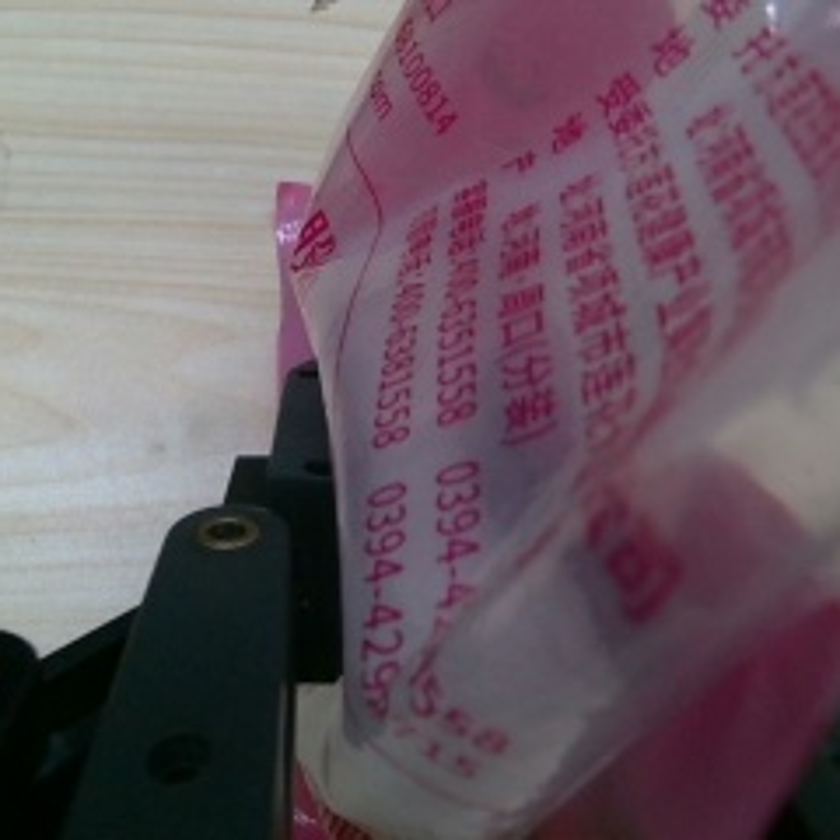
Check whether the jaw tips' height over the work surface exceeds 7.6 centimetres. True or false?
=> false
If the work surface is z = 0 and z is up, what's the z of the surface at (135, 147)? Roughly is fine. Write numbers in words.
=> zero centimetres
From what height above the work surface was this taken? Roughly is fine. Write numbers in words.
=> thirteen centimetres
